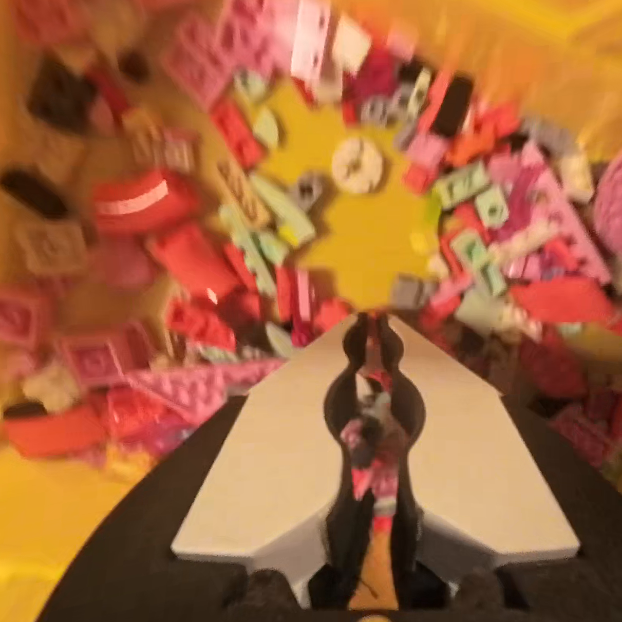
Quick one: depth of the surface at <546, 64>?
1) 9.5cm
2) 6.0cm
1)
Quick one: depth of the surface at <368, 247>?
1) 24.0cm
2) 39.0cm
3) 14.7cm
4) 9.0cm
3)
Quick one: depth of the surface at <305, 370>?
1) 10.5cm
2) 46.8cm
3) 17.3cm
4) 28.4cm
1)
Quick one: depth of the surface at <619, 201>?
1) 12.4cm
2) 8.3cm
1)
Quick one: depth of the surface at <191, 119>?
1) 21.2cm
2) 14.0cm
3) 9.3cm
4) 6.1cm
2)
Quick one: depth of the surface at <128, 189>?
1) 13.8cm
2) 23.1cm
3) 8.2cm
1)
